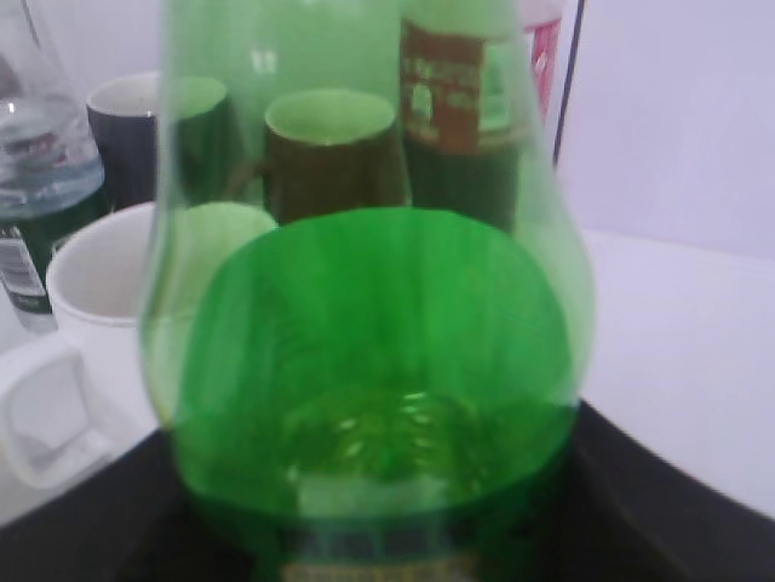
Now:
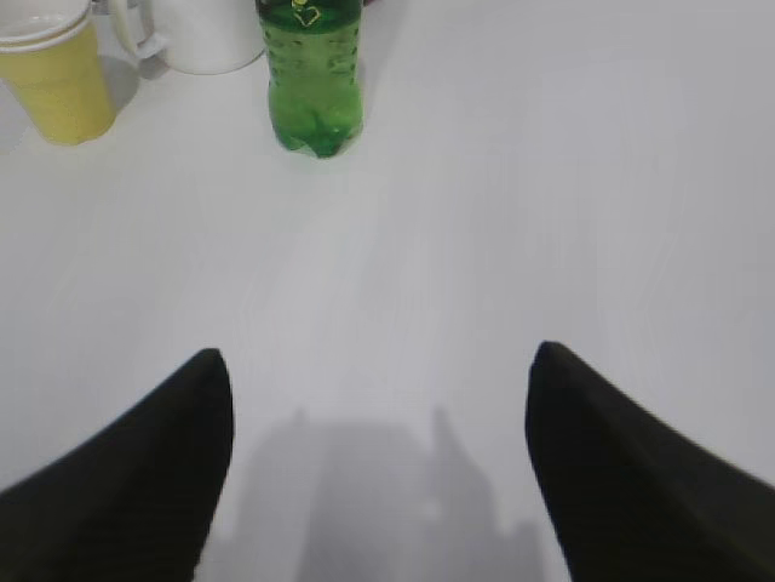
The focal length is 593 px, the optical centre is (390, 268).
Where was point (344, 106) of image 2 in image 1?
out of view
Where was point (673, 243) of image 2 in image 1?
out of view
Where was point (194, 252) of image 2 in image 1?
out of view
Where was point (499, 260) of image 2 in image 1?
out of view
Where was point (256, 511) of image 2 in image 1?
out of view
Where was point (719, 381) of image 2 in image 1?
out of view
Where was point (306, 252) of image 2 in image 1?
out of view
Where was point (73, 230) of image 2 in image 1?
out of view
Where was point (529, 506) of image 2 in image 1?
out of view
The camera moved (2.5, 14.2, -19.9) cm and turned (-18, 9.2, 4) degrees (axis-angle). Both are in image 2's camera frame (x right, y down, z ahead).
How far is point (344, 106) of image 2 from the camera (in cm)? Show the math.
Same point in image 1: out of view, so can't triangulate
Depth by eye: about 34.1 cm
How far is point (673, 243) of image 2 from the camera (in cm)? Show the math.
Same point in image 1: out of view, so can't triangulate
Depth by eye: about 32.8 cm
